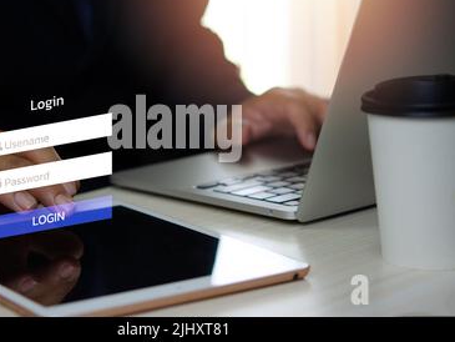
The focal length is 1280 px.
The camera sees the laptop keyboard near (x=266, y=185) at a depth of 131 centimeters.
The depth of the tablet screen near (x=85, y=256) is 111 centimeters.
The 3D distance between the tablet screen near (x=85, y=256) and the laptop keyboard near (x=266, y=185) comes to 27 centimeters.
